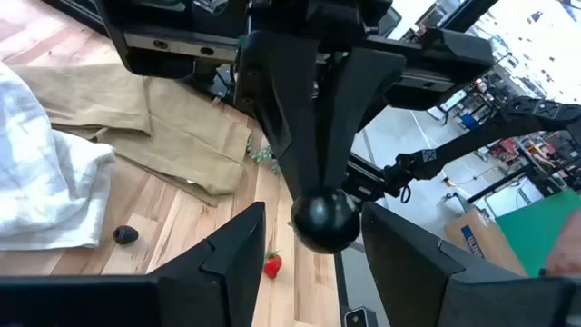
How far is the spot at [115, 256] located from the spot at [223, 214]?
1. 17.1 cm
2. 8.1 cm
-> 1
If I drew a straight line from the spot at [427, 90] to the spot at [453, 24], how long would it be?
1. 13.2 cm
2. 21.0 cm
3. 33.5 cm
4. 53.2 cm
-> 4
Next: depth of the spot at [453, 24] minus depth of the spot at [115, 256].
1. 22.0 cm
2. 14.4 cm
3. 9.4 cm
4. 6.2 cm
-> 1
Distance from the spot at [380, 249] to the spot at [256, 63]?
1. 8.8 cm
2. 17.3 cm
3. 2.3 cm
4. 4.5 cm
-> 1
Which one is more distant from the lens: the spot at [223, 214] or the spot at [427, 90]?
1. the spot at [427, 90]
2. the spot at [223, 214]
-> 2
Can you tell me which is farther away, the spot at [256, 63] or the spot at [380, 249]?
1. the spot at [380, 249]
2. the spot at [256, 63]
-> 2
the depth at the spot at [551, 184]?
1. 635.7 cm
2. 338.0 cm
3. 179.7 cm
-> 2
